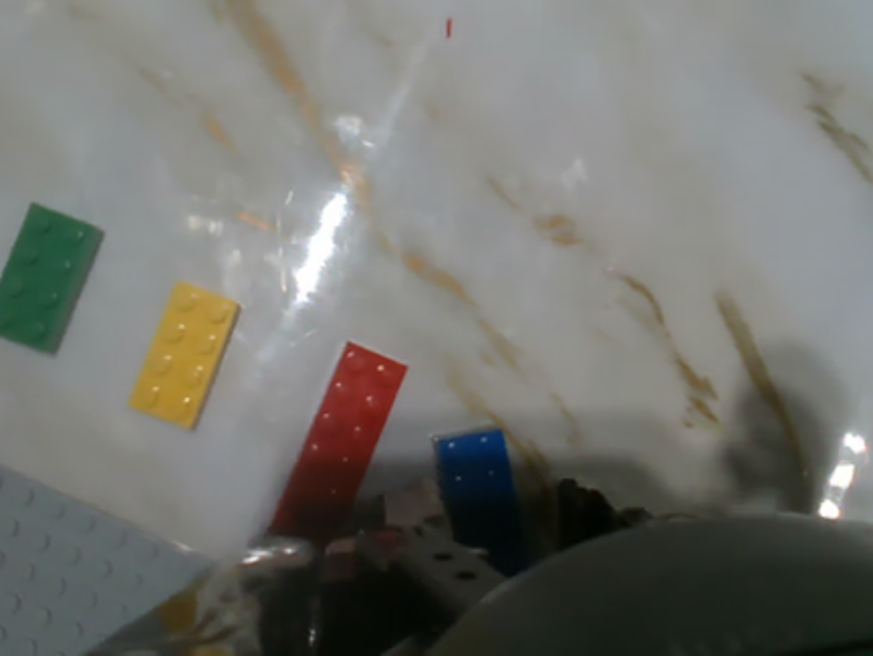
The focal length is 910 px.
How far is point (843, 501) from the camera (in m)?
0.228
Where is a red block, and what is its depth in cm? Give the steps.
Pixel: (315, 507)
Edge pixels: (309, 436), (370, 462)
Size in the image = sqrt((370 - 309)**2 + (462 - 436)**2) = 66 px
Actual size ~ 1.6 cm
Distance = focal length * actual size / size in the image = 910 * 1.6 / 66 = 22.1 cm
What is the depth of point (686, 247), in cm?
23.1
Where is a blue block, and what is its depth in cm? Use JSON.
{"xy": [476, 475], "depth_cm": 20.8}
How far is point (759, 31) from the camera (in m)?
0.235
